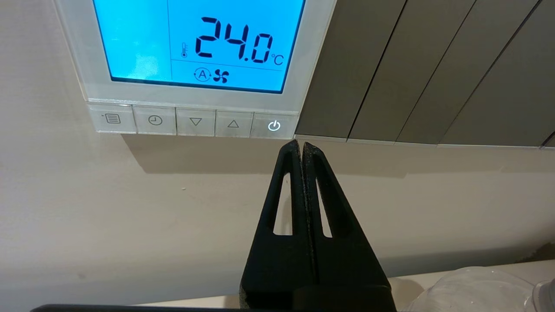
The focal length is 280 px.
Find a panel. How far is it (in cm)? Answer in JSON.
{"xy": [86, 65], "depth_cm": 9.9}
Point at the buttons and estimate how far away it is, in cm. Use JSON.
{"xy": [195, 121], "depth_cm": 12.3}
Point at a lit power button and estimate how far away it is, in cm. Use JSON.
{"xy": [274, 126], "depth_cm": 13.2}
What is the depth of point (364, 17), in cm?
10.8
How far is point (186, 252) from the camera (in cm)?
23.1
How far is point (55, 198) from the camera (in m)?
0.166
